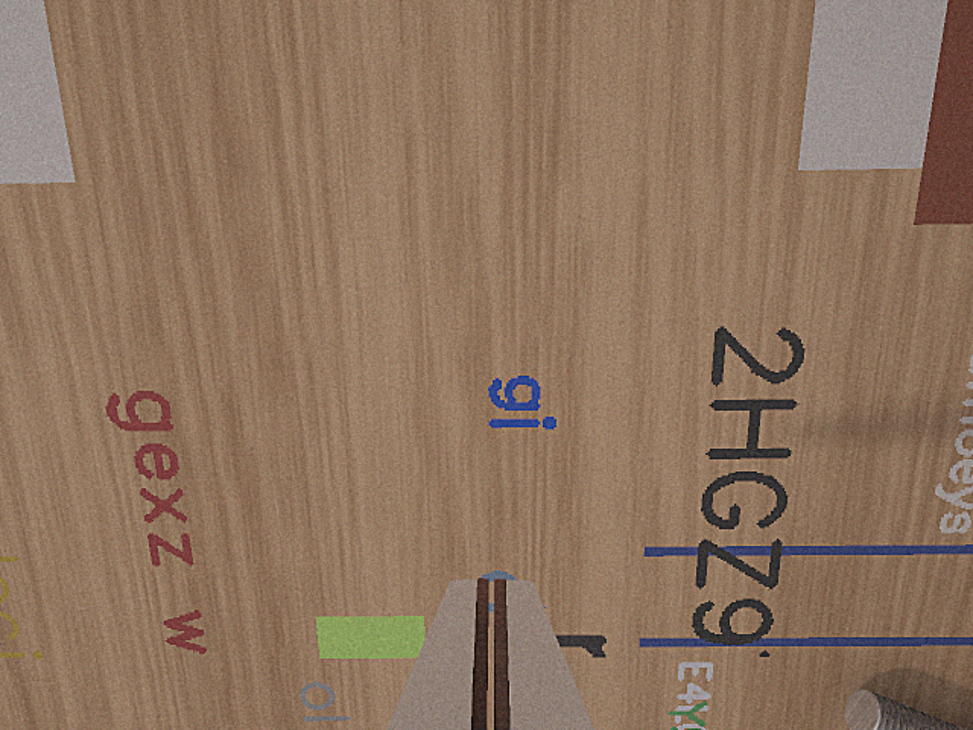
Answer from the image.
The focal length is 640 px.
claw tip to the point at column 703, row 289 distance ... 2.7 inches
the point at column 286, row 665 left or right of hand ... left
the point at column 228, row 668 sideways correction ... left: 2.3 inches
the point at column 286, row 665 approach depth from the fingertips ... 1.8 inches
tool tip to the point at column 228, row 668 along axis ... 1.8 inches
